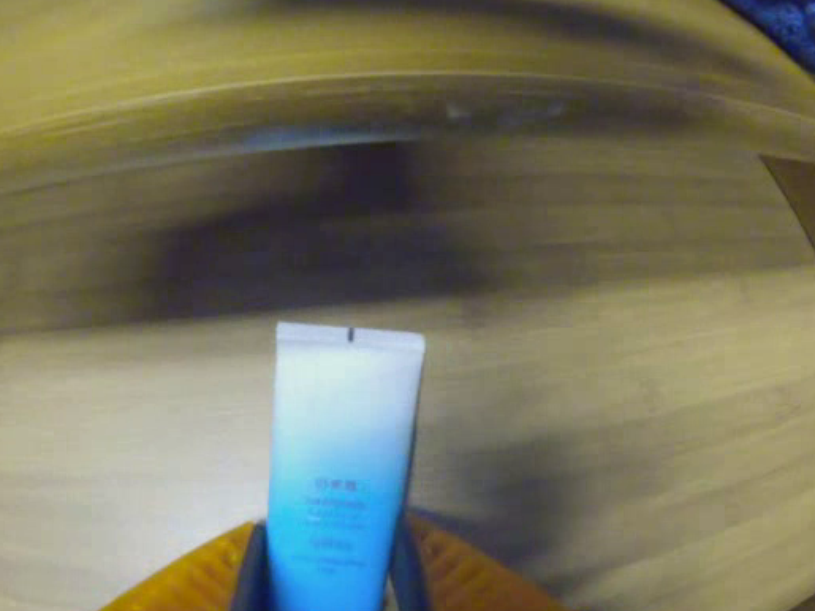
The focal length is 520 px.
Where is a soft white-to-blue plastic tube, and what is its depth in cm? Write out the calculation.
Position in the image: (337, 489)
Edge pixels: (267, 502), (402, 511)
Apparent size = √((402 − 267)² + (511 − 502)²) = 135 px
Real size ≈ 3.4 cm
Depth = focal length × real size ÷ apparent size = 520 × 3.4 ÷ 135 = 13.1 cm
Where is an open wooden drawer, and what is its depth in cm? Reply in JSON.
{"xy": [654, 444], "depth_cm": 15.2}
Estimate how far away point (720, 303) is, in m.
0.17
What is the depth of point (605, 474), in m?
0.15
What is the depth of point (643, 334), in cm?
16.5
